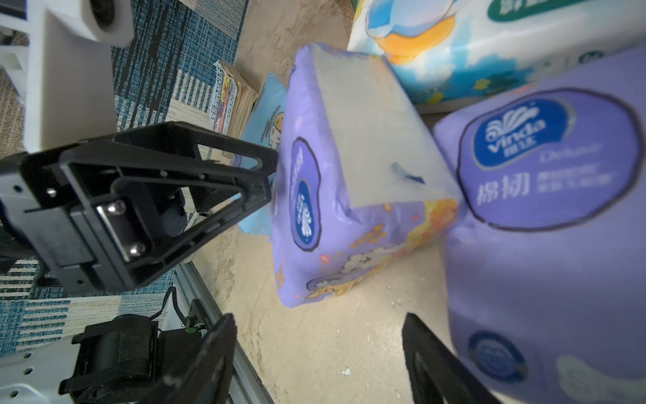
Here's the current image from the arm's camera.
From the camera's viewpoint, the closer of the spot at pixel [497, 358] and the spot at pixel [103, 83] is the spot at pixel [497, 358].
From the camera's viewpoint, the closer of the spot at pixel [243, 108] and the spot at pixel [518, 133] is the spot at pixel [518, 133].
From the camera's viewpoint, the closer of the spot at pixel [60, 130] and the spot at pixel [539, 90] is the spot at pixel [539, 90].
